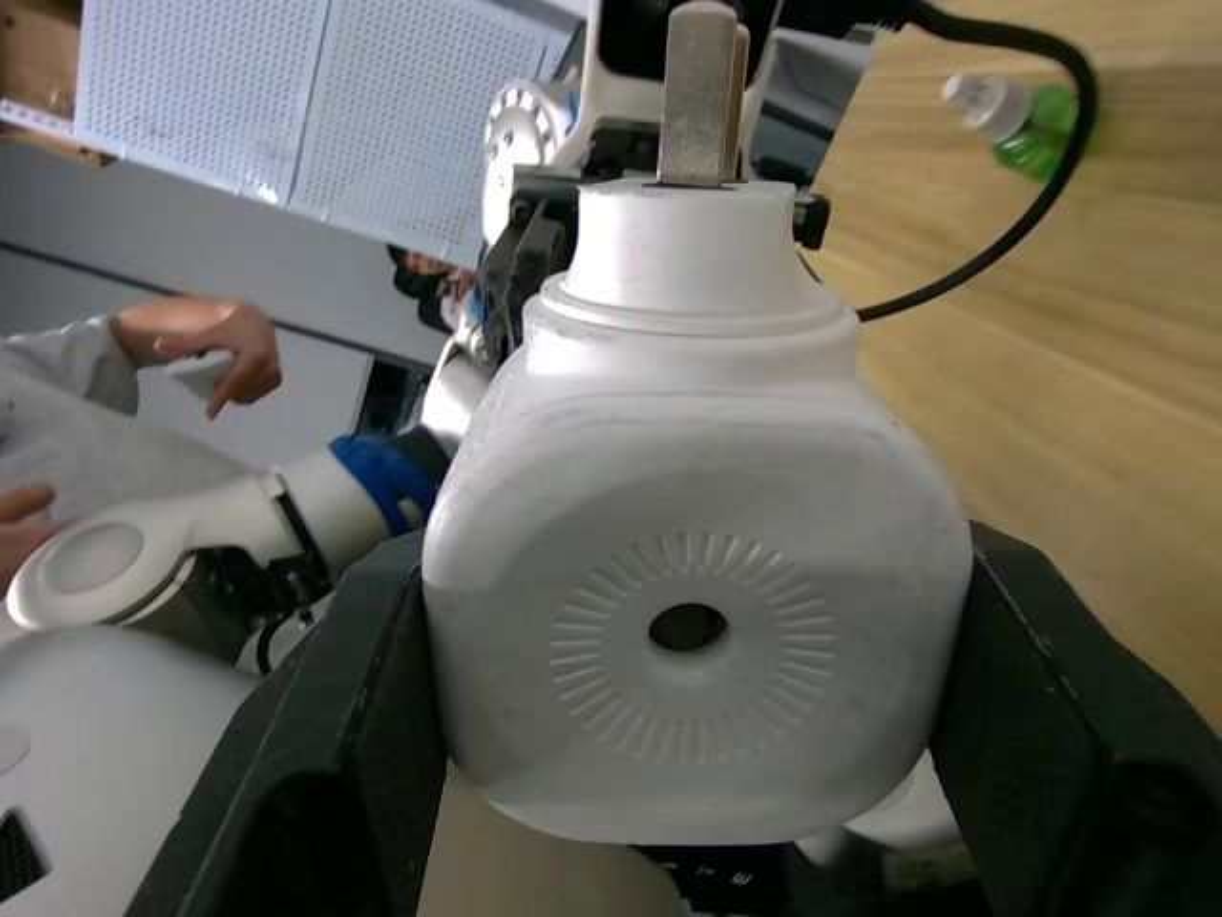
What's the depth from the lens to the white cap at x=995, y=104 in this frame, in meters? About 0.382 m.
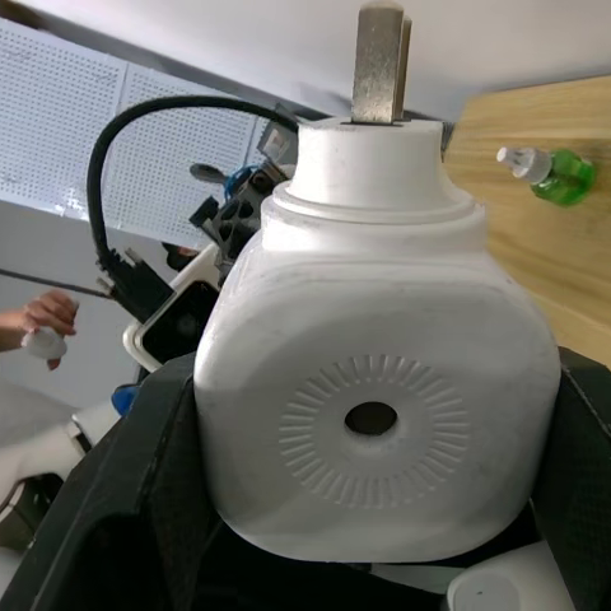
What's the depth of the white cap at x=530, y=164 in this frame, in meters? About 0.417 m.
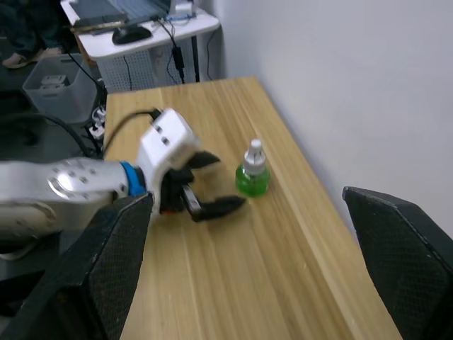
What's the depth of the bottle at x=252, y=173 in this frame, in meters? About 0.350 m.
